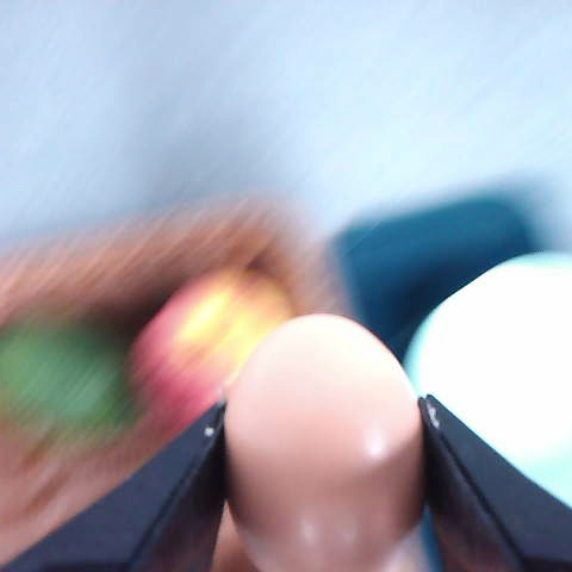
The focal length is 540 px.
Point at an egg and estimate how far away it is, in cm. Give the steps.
Pixel: (323, 434)
Edge pixels: (227, 443), (421, 443)
Size in the image = 421 - 227 = 194 px
True size ≈ 3.9 cm
Distance from the camera = focal length × true size / size in the image = 540 × 3.9 / 194 = 10.9 cm
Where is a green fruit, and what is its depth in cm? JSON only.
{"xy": [54, 374], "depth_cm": 27.7}
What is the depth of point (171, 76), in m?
0.417
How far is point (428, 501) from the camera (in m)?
0.116
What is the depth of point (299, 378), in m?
0.106
